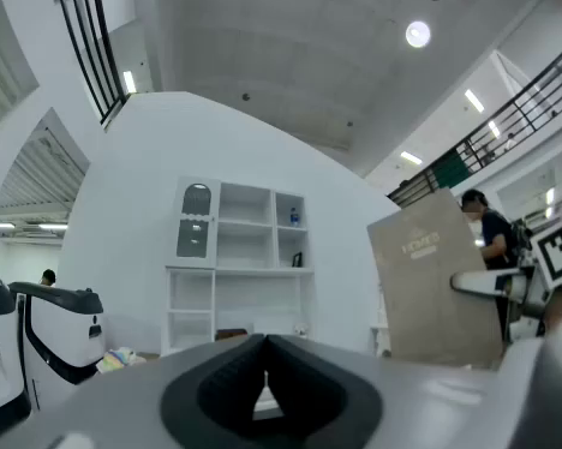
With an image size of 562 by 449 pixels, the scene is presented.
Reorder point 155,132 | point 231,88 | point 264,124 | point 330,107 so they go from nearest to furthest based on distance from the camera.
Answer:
point 155,132 → point 264,124 → point 231,88 → point 330,107

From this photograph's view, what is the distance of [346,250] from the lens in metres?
1.784

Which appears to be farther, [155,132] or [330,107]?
[330,107]

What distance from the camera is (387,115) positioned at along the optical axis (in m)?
4.514

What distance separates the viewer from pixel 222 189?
1355 millimetres

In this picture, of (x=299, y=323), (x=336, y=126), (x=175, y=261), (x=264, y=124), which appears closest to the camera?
(x=175, y=261)

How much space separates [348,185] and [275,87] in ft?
10.907

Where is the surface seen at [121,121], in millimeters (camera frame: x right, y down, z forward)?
(-1864, -1320, 1595)

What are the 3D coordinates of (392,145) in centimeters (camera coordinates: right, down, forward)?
(352.9, -253.5, 524.8)

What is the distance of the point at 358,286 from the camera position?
166.8 cm

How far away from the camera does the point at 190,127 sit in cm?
183.3

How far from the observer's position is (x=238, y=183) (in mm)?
1348

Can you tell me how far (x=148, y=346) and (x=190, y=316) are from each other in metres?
0.414

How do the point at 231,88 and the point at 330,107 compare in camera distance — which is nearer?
the point at 231,88

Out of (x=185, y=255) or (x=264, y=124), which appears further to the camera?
(x=264, y=124)

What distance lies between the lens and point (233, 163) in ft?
5.846

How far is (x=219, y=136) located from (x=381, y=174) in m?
5.865

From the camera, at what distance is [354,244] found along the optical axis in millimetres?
1855

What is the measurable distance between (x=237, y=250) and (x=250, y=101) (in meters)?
4.195

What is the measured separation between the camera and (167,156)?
62.49 inches

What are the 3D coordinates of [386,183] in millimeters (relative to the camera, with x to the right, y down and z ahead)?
(3688, -1500, 6029)

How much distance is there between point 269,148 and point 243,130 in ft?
1.329

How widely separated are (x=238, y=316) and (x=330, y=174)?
6.094 feet
